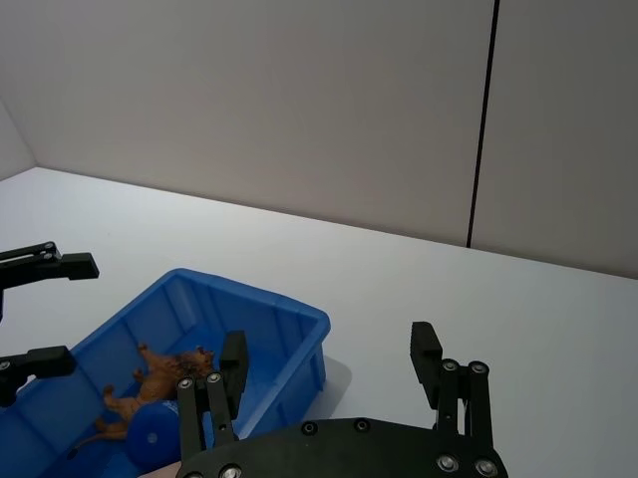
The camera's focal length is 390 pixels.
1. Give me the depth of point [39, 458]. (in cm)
The camera is 29.1 centimetres from point [39, 458].
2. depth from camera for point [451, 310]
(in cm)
I'd estimate 39.4 centimetres.
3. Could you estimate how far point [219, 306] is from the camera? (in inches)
About 14.6 inches.
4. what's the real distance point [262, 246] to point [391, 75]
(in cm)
That's roughly 26.4 centimetres.
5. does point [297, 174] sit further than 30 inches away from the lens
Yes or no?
no
